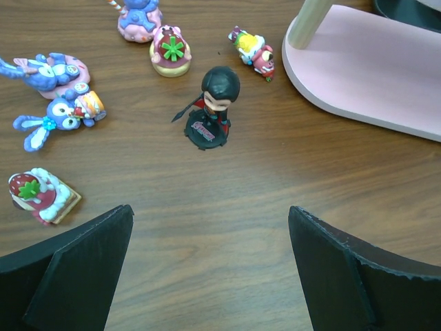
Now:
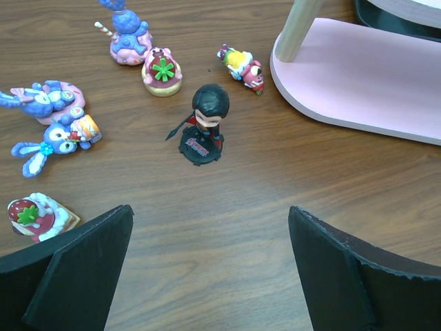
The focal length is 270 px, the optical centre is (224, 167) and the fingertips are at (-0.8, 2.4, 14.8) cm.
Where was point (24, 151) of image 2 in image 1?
[26, 124]
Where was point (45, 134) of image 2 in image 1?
[48, 109]
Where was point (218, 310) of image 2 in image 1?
[216, 295]
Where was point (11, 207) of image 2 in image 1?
[12, 181]
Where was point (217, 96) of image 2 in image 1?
[228, 79]
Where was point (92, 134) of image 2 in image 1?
[97, 111]
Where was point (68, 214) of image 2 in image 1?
[69, 192]
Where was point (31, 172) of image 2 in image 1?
[32, 147]
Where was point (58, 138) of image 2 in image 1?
[61, 114]
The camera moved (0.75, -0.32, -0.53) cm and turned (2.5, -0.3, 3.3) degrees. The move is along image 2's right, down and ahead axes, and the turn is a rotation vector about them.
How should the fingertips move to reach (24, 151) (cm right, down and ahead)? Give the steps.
In image 1: (26, 124)
Lens distortion: small
Corrected for the turn = (26, 124) rotated by (-2.5, 0.3, -3.3) degrees = (27, 147)
Parallax in y = 147 - 151 = -4 px, too small to triangulate
Depth ~ 28.7 cm
Right of the camera ~ -21.7 cm
Down from the camera ~ -1.8 cm
Offset = (right, down, depth) - fingertips = (-21.7, -1.8, 28.7) - (-0.8, 2.4, 14.8) = (-20.9, -4.2, 13.9) cm
Between the fingers? no
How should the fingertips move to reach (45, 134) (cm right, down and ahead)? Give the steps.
In image 1: (48, 109)
Lens distortion: small
Corrected for the turn = (48, 109) rotated by (-2.5, 0.3, -3.3) degrees = (49, 131)
Parallax in x = 49 - 45 = 4 px, too small to triangulate
Depth ~ 29.7 cm
Right of the camera ~ -20.1 cm
Down from the camera ~ -3.7 cm
Offset = (right, down, depth) - fingertips = (-20.1, -3.7, 29.7) - (-0.8, 2.4, 14.8) = (-19.3, -6.1, 14.9) cm
Between the fingers? no
